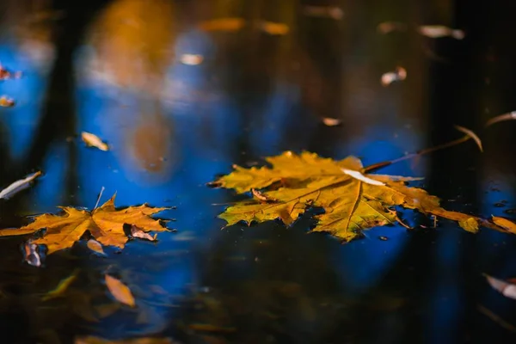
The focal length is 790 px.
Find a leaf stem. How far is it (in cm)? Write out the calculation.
Position in the image: (416, 154)
Edges: (362, 170), (470, 137)
Apparent span = sqrt((470 - 362)^2 + (170 - 137)^2) = 113 px
Real span ≈ 6.8 cm
Depth = focal length * real span / apparent span = 790 * 6.8 / 113 = 47.5 cm
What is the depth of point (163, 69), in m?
0.634
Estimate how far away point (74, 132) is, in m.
0.518
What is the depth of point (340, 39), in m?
0.695
